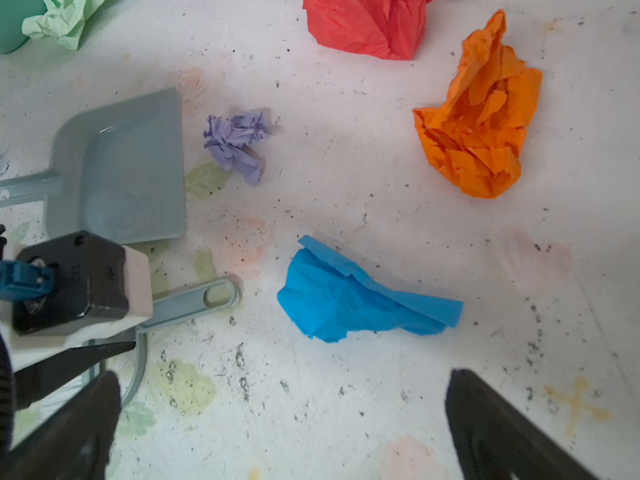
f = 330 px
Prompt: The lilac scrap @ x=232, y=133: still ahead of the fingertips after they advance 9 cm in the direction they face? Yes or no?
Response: yes

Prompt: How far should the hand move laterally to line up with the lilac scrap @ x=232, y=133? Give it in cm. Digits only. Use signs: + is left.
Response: +3.6

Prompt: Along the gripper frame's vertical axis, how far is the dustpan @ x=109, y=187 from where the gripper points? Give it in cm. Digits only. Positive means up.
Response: -3.7

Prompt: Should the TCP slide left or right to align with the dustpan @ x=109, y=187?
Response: left

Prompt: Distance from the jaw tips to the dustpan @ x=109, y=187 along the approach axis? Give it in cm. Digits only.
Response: 20.6

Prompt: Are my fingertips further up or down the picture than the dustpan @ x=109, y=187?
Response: down

